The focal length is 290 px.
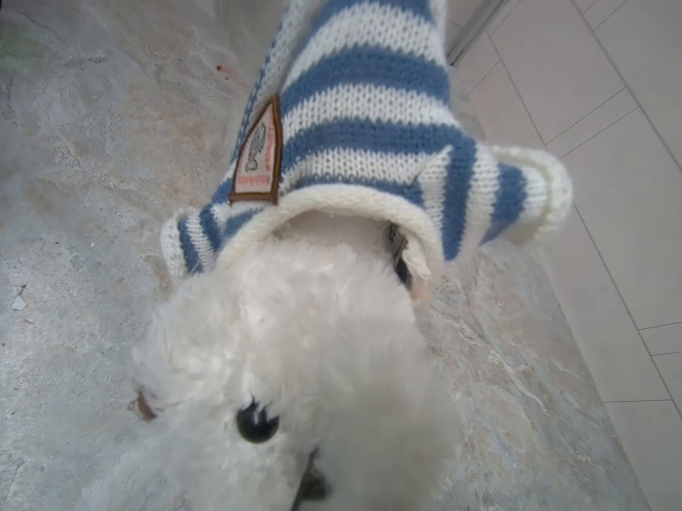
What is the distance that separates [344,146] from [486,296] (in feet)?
1.287

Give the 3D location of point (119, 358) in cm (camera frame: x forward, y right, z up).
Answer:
(19.8, -15.8, -6.9)

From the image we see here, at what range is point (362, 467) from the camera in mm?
72

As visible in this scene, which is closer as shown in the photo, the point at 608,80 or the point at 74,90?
the point at 74,90

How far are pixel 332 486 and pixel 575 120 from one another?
2.221 ft

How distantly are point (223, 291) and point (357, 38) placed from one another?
93 mm

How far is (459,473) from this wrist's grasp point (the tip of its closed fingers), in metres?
0.280

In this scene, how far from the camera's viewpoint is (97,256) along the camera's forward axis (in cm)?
21.8

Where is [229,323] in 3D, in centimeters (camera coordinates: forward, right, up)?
(9.8, -3.9, -2.3)

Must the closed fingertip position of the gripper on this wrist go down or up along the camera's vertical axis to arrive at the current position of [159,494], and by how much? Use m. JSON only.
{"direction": "down", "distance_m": 0.091}

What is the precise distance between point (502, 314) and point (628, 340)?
230 mm

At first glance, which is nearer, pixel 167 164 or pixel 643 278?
pixel 167 164

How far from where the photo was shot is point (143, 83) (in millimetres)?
296

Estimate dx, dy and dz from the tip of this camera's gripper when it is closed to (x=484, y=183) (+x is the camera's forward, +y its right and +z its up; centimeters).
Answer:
(0.6, 5.0, 7.8)

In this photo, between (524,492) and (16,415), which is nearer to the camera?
(16,415)

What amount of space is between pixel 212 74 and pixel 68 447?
0.352 m

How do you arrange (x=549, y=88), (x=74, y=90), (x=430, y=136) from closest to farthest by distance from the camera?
1. (x=430, y=136)
2. (x=74, y=90)
3. (x=549, y=88)

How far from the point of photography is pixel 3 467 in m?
0.153

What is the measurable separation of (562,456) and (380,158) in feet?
1.558

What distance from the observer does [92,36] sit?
29.0 centimetres

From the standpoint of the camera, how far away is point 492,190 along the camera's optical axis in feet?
0.318

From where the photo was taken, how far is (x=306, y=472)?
0.238 feet

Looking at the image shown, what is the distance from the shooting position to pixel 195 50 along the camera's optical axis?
1.131 feet

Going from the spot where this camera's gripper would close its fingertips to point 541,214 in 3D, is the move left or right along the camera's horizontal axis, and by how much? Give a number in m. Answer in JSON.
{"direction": "right", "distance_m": 0.069}

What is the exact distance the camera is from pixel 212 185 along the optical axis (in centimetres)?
28.6

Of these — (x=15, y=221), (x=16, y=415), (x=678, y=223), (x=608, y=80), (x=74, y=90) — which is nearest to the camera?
(x=16, y=415)

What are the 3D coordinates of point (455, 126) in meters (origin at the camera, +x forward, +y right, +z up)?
(0.101, 0.038, 0.040)
